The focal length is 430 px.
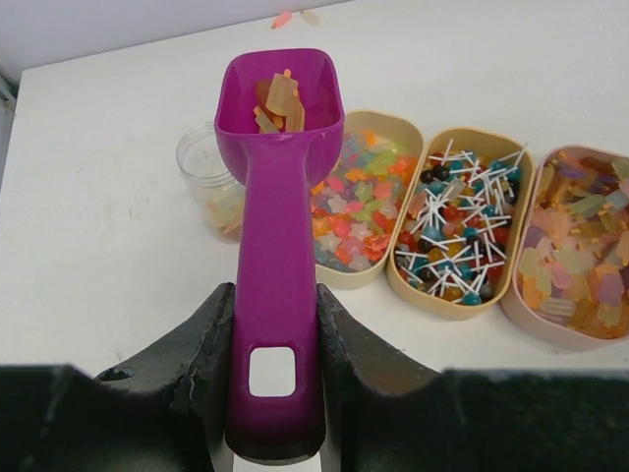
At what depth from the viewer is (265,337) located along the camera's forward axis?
0.103 m

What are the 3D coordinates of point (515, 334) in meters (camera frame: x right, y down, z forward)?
(0.179, 0.088, 0.393)

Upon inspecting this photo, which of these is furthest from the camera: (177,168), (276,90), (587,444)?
(177,168)

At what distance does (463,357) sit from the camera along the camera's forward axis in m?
0.386

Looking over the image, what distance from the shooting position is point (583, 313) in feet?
1.240

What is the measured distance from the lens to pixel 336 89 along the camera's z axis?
8.08 inches

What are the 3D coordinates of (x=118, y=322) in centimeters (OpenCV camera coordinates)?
(-20.0, 8.7, 41.8)

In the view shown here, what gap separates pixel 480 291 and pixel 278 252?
1.030 ft

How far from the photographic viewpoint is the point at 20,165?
1.704 feet

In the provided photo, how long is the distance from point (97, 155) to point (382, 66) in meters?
0.379

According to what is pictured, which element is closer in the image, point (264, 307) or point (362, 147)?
point (264, 307)

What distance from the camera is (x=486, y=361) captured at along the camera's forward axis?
384 mm

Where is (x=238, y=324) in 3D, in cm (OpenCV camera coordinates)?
(-1.9, 2.2, 10.6)

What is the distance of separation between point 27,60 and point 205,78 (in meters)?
0.279

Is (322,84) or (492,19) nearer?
(322,84)

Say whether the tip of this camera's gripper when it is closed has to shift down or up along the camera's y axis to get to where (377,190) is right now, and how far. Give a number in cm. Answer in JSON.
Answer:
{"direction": "up", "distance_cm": 6.6}

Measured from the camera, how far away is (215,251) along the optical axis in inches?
17.59

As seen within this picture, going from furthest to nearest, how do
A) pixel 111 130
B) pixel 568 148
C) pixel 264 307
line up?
pixel 111 130 → pixel 568 148 → pixel 264 307

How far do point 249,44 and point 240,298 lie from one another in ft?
1.834

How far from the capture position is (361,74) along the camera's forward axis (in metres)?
0.548

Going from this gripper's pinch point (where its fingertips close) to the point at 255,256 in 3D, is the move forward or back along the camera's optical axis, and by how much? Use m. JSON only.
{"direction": "back", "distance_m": 0.028}

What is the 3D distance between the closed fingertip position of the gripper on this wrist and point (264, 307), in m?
0.040

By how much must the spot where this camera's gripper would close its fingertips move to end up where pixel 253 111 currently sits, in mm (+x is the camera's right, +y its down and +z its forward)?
(-20, -87, 80)

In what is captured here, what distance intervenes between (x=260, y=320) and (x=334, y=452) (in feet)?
0.121

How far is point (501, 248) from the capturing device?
1.350 ft

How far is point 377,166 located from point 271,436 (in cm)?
39.2

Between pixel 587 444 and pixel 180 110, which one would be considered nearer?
pixel 587 444
